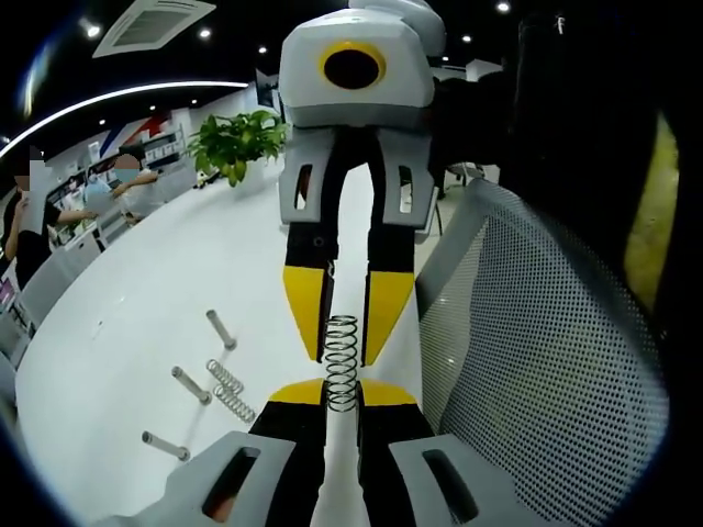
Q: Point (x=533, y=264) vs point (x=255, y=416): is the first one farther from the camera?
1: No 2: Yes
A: 1: No
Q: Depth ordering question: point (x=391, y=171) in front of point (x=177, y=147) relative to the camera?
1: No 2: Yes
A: 2: Yes
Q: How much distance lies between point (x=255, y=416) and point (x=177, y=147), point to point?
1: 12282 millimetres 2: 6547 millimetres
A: 2: 6547 millimetres
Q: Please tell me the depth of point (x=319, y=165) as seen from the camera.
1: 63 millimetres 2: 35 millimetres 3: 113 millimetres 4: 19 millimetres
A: 3: 113 millimetres
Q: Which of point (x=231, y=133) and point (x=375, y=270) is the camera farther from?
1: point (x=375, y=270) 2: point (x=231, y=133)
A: 2: point (x=231, y=133)
